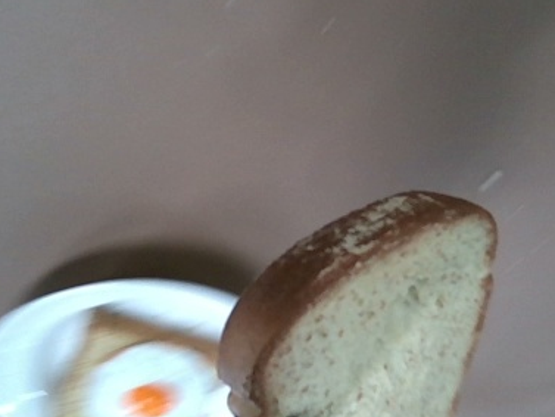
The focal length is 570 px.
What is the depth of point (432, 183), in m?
0.362
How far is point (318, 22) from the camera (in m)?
0.288
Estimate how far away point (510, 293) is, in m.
0.440
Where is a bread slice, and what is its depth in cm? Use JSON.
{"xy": [352, 339], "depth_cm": 16.2}
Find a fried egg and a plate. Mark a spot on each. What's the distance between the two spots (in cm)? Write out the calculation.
Fried egg: pixel (152, 391), depth ≈ 40.4 cm
Plate: pixel (18, 361), depth ≈ 38.6 cm
Difference across the image ≈ 9.0 cm
Depth difference = 40.4 - 38.6 = 1.8 cm
Straight-line distance = √(difference across the image² + depth difference²) = √(9.0² + 1.8²) = 9.2 cm
